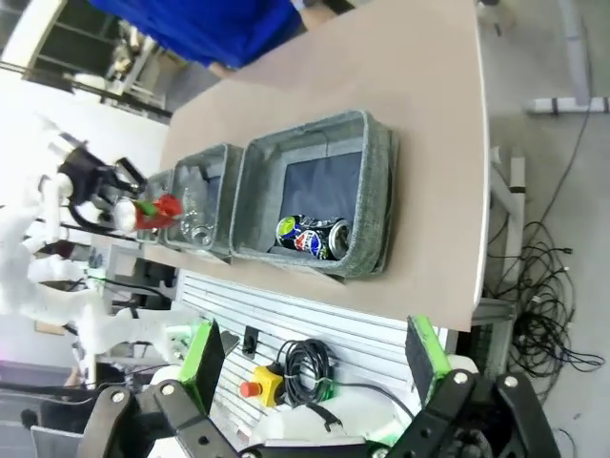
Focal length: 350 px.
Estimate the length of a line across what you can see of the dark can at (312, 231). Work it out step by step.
True size ~ 5.7 cm
Opposite edges: (311, 253), (314, 218)
Apparent size = sqrt((314 - 311)**2 + (253 - 218)**2) = 35 px
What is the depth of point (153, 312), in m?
1.10
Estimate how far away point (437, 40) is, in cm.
46.9
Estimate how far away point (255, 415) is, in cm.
83.0
